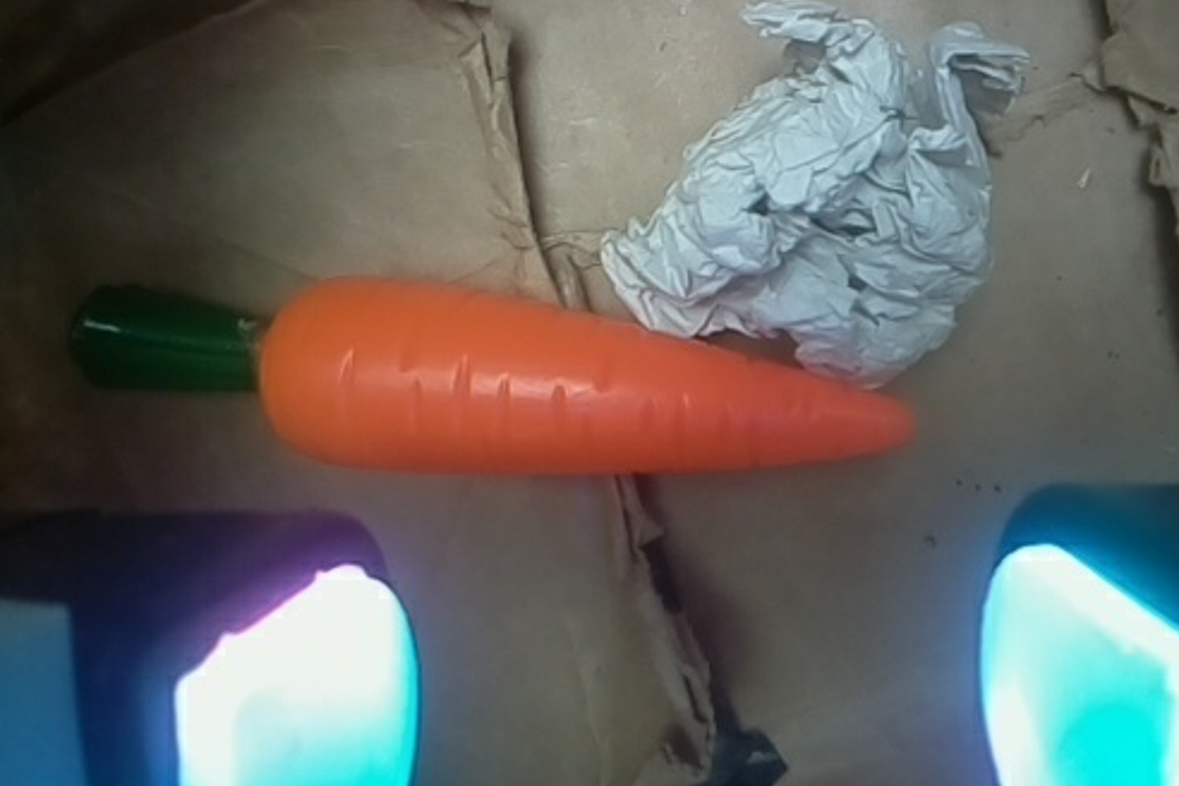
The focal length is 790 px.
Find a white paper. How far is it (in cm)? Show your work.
Position in the image: (820, 214)
Edges: (774, 335), (853, 16)
Apparent size = √((853 − 774)² + (335 − 16)²) = 329 px
True size ≈ 4.2 cm
Depth = focal length × true size ÷ apparent size = 790 × 4.2 ÷ 329 = 10.1 cm
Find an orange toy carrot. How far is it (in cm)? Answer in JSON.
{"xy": [573, 379], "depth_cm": 10.4}
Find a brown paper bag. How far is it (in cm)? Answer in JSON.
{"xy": [226, 82], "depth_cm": 12.5}
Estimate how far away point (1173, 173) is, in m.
0.13
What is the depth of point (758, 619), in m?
0.14
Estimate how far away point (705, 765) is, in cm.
13.4
